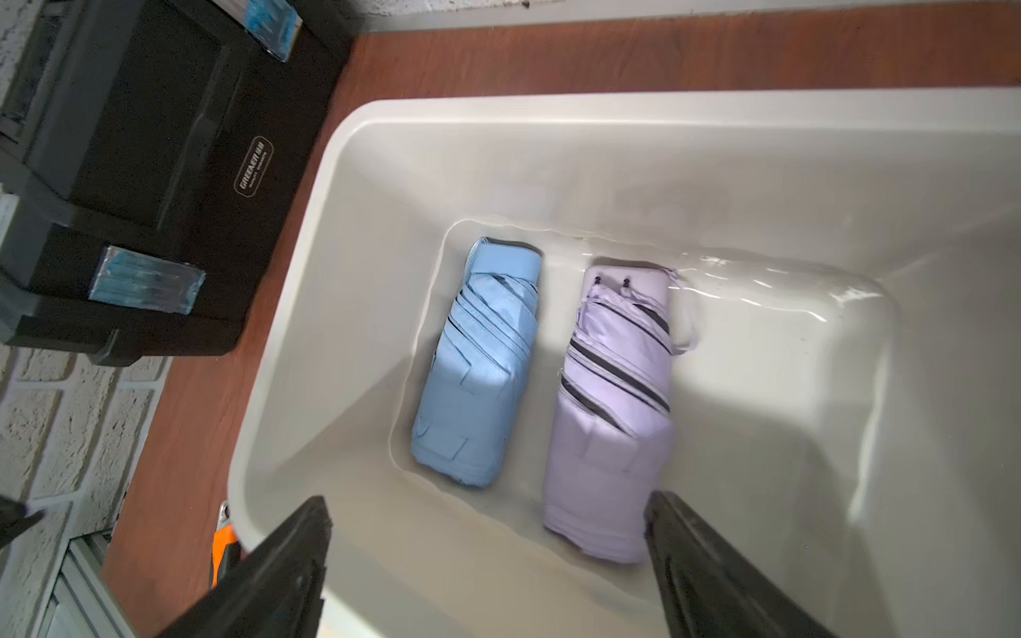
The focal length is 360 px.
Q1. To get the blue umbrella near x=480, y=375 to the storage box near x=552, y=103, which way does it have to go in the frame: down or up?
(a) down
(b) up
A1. (b) up

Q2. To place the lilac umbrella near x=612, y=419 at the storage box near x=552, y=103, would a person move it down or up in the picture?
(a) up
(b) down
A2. (a) up

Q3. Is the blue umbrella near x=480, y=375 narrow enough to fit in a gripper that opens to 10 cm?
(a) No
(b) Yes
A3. (b) Yes

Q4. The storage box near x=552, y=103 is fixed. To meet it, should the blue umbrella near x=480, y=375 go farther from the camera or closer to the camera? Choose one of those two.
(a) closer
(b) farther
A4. (a) closer

